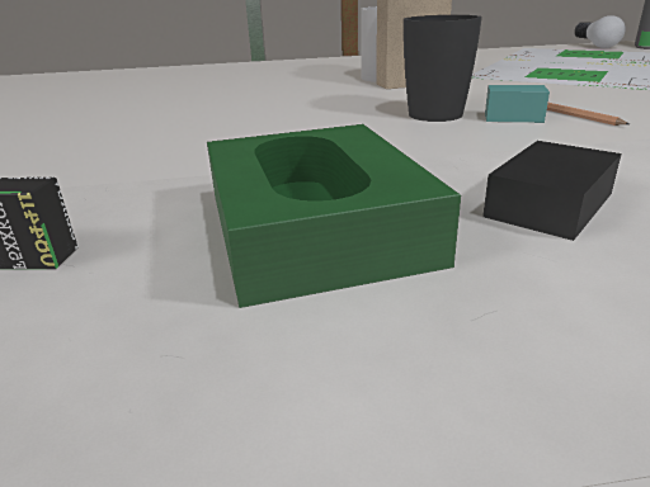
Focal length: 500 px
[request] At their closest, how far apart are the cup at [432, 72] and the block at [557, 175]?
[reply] 0.15 metres
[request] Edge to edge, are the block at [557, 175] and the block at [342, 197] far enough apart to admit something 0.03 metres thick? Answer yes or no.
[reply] yes
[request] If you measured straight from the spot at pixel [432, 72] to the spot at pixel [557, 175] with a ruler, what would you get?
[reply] 0.21 metres
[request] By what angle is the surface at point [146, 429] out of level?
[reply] 0°
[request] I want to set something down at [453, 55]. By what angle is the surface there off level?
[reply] 85°
